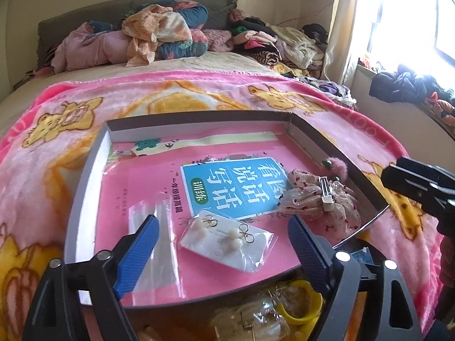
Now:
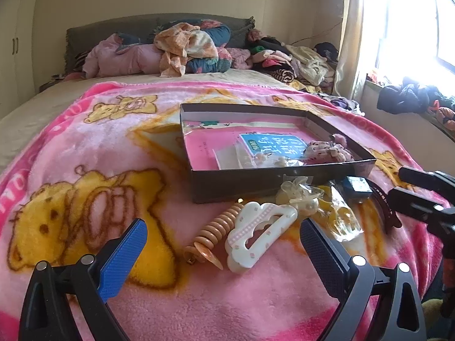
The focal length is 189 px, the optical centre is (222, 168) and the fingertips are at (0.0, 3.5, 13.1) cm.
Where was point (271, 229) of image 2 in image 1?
out of view
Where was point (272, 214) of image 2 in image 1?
out of view
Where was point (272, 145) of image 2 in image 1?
[228, 187]
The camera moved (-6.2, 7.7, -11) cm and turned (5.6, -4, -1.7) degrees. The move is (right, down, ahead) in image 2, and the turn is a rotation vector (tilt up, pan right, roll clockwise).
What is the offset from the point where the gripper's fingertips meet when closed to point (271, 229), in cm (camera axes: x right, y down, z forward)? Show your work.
Same point in image 1: out of view, so can't triangulate
Depth by eye ~ 14.4 cm
Right of the camera ~ 4.0 cm
Down from the camera ~ 4.9 cm
From the fingertips = (right, down, depth) - fingertips = (4.0, 4.9, 14.4) - (0.0, 3.5, 13.1) = (4.0, 1.4, 1.3) cm
Would closing now pinch that exact spot? maybe
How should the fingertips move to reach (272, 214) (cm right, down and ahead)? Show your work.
Same point in image 1: out of view, so can't triangulate
Depth by eye ~ 15.9 cm
Right of the camera ~ 4.5 cm
Down from the camera ~ 4.0 cm
From the fingertips = (right, down, depth) - fingertips = (4.5, 4.0, 15.9) - (0.0, 3.5, 13.1) = (4.5, 0.5, 2.8) cm
Would closing now pinch that exact spot? no
